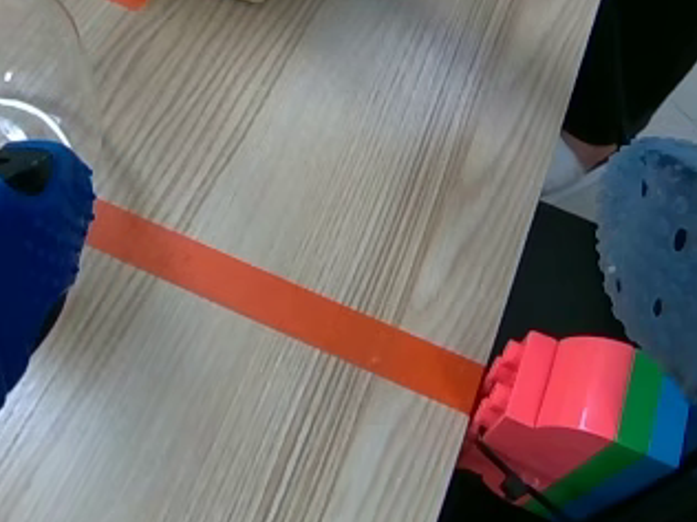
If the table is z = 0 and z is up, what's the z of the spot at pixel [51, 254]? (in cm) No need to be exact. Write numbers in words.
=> nineteen centimetres
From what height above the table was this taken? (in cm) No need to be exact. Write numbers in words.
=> thirty centimetres
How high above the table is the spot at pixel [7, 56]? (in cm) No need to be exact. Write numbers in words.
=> eight centimetres
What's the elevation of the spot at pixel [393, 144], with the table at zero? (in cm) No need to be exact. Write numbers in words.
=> zero centimetres
